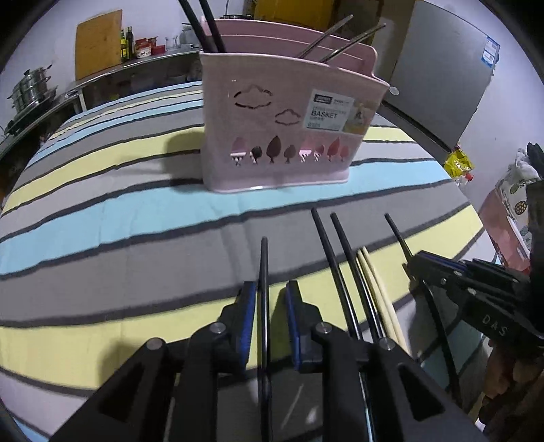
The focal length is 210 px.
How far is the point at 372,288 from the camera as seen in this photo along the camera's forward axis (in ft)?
0.44

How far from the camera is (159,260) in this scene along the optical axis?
0.407 ft

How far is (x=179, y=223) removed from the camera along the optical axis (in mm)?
143

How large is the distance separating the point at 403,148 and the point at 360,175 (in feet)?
0.52

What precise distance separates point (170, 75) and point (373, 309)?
5.471 ft

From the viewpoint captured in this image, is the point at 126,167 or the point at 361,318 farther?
the point at 126,167

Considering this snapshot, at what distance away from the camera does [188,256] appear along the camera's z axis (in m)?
0.13

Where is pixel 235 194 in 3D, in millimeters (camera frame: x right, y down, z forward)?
(-27, -31, 165)

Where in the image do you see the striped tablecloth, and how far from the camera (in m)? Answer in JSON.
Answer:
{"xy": [102, 217], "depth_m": 0.133}

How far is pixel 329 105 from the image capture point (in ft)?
0.41

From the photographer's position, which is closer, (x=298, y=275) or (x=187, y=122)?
(x=298, y=275)

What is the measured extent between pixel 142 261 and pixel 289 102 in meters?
0.14

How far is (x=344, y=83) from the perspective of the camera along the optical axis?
11.0cm

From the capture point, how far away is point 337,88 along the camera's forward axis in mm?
114

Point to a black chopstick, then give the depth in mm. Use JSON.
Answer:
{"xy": [263, 272], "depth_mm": 131}

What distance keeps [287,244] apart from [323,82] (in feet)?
0.38

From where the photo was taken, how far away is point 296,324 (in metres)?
0.08

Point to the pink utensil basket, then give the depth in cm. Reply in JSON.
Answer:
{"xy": [282, 129], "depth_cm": 13.7}

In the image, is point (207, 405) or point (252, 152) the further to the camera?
point (252, 152)

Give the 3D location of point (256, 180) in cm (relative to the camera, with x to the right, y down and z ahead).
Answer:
(-1.0, -4.4, 16.9)
